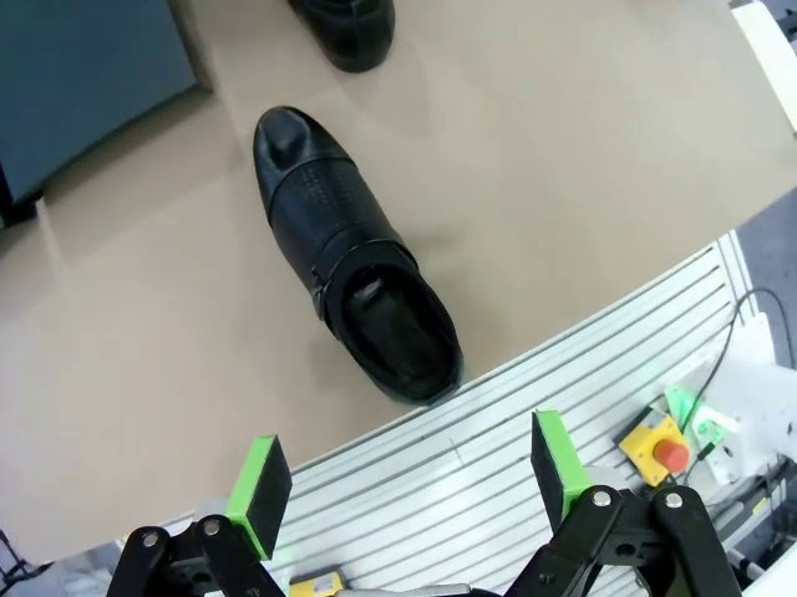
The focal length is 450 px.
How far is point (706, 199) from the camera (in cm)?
41.2
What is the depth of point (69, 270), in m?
0.363
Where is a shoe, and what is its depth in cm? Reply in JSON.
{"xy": [353, 261], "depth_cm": 29.4}
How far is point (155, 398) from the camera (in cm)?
37.8
